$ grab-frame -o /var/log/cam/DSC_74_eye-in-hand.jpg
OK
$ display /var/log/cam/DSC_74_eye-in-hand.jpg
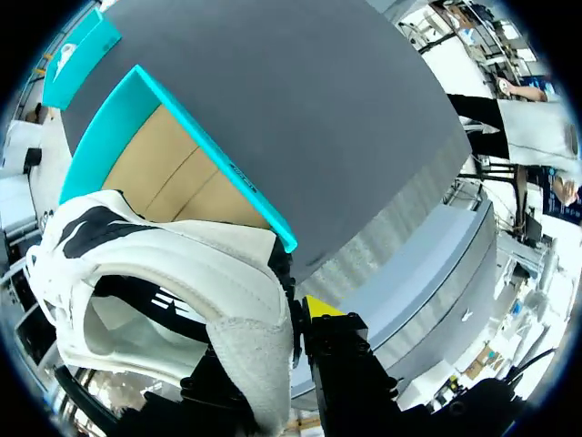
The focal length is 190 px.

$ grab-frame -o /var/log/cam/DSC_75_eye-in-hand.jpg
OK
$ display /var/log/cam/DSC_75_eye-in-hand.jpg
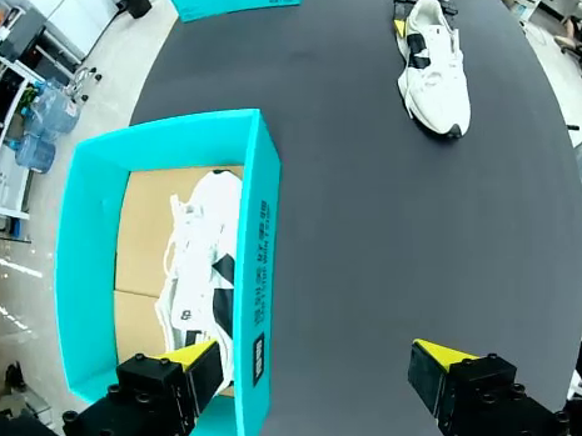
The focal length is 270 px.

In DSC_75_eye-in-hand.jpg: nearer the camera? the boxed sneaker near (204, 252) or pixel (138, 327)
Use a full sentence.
From the camera's viewpoint, the closer of the boxed sneaker near (204, 252) and pixel (138, 327) is the boxed sneaker near (204, 252).
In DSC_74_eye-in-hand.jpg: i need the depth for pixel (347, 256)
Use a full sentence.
Measured from the camera, pixel (347, 256) is 405 millimeters away.
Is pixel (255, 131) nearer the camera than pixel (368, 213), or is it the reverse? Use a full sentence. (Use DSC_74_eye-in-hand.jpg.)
Comparing pixel (255, 131) and pixel (368, 213), the smaller distance from the camera belongs to pixel (255, 131).
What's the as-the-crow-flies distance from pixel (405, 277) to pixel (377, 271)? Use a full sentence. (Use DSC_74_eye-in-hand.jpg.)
The 3D distance between pixel (405, 277) and pixel (377, 271) comes to 336 millimeters.
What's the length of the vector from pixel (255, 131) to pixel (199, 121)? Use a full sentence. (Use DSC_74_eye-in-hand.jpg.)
The vector from pixel (255, 131) to pixel (199, 121) has a length of 114 millimeters.
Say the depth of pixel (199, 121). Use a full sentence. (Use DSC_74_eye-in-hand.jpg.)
From where the picture was taken, pixel (199, 121) is about 300 millimeters away.
